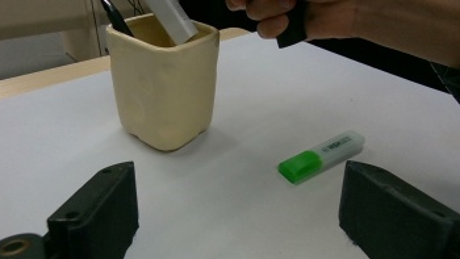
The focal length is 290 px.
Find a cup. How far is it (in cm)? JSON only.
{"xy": [163, 72], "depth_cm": 24.5}
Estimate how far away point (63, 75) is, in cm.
44.8
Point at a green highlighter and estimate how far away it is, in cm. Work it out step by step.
Position in the image: (312, 161)
Endpoints: (317, 146), (327, 167)
Size in pixels = sqrt((327 - 317)^2 + (167 - 146)^2) = 23 px
True size ≈ 2.5 cm
Distance = focal length * true size / size in pixels = 290 * 2.5 / 23 = 31.5 cm
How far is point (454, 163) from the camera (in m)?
0.339
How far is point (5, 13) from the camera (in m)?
1.288
